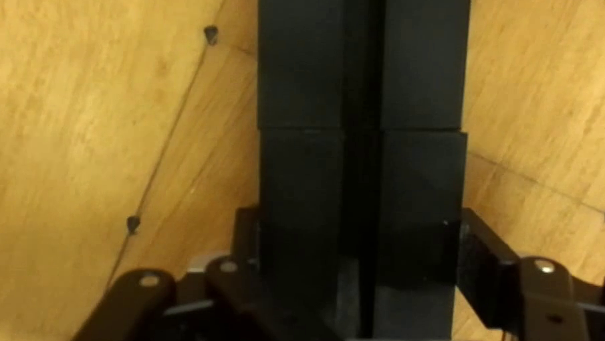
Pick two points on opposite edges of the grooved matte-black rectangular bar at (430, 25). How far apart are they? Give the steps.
Real size ≈ 2.4 cm
Endpoints: (386, 23), (467, 27)
Size in pixels = √((467 - 386)² + (27 - 23)²) = 81 px
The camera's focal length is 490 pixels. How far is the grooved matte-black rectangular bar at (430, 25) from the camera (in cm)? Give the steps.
Depth = focal length × real size / size in pixels = 490 × 2.4 / 81 = 14.5 cm
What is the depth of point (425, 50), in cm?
14.3
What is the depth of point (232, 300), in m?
0.106
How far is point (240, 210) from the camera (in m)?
0.155
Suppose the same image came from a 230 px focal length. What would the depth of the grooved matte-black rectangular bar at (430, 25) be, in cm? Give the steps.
Depth = focal length × real size / size in pixels = 230 × 2.4 / 81 = 6.8 cm
